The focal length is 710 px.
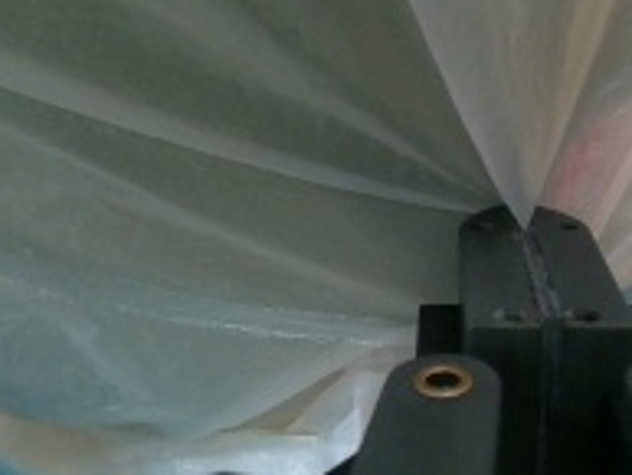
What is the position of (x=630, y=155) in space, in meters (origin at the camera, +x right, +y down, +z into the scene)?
(0.052, -0.014, 0.110)

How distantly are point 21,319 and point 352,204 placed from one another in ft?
0.229

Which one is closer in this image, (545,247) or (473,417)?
(473,417)

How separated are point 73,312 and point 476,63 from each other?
96 millimetres

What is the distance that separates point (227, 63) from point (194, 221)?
0.036 metres

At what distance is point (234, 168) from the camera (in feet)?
0.420

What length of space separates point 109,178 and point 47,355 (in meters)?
0.044

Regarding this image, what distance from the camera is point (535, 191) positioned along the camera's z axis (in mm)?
113

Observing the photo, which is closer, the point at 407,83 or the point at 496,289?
the point at 496,289

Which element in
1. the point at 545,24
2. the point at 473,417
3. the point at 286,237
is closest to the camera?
the point at 473,417

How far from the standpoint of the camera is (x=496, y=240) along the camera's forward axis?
102mm

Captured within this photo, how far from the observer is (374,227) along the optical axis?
0.133 metres

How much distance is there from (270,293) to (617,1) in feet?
0.287

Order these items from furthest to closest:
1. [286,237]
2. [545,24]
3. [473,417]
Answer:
[286,237] → [545,24] → [473,417]

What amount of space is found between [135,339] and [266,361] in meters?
0.027

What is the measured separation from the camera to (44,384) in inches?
6.35

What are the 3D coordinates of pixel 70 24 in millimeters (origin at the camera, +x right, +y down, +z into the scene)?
(-34, -31, 110)

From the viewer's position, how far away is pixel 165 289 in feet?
0.489

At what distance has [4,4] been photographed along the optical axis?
11.0cm

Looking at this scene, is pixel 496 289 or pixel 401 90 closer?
pixel 496 289

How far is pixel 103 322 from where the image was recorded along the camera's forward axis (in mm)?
152

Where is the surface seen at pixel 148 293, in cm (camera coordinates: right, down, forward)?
(-3.2, 1.1, 14.9)

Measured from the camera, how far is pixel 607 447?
7.6 cm
